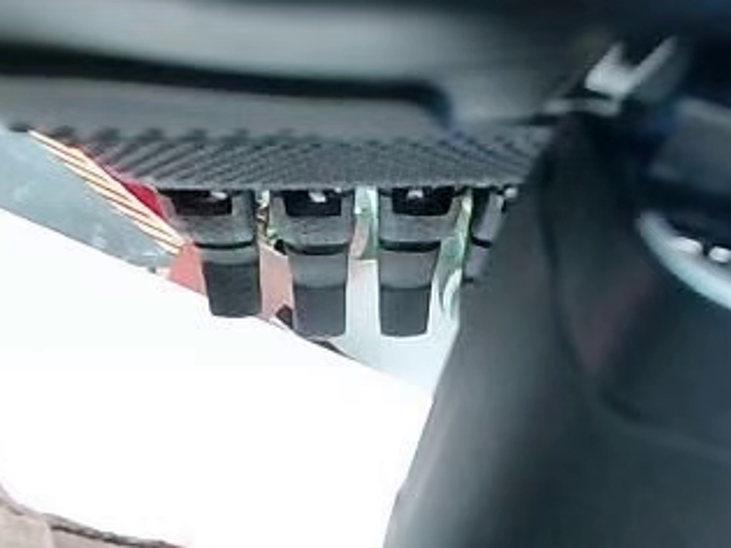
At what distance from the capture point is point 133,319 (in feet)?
0.898

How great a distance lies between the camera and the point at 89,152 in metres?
0.080

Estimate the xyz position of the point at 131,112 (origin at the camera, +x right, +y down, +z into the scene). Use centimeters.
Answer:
(-2.0, -1.4, 6.3)

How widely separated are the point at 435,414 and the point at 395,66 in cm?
3.2

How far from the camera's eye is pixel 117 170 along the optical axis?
0.084m

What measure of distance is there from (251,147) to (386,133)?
1.6 cm

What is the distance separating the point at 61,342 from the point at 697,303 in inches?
9.20

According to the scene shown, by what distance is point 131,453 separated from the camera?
8.97 inches

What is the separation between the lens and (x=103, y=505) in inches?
8.07

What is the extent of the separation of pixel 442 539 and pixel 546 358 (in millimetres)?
22

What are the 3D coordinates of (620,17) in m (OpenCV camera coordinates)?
(0.018, -0.018, 0.052)

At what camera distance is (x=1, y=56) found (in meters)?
0.055

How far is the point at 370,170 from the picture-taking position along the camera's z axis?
0.080 meters

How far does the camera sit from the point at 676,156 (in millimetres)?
53

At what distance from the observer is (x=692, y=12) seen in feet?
0.168

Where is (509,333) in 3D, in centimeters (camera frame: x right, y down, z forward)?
(1.2, 0.5, 5.8)

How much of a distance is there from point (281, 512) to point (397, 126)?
0.693ft

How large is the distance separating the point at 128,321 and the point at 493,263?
0.234m
